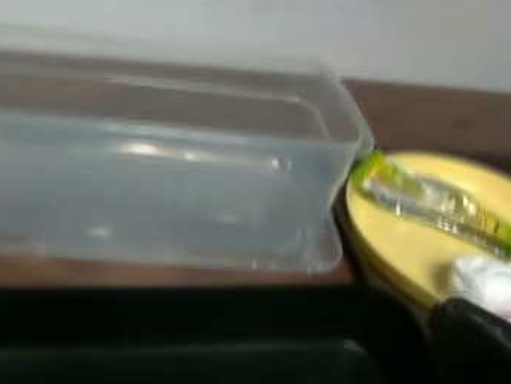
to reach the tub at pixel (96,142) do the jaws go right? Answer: no
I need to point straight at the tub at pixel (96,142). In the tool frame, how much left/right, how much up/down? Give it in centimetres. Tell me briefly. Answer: The gripper should go 6.0 centimetres left and 4.1 centimetres down.
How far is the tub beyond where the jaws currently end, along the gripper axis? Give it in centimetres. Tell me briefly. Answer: 17.7 centimetres along the approach axis.
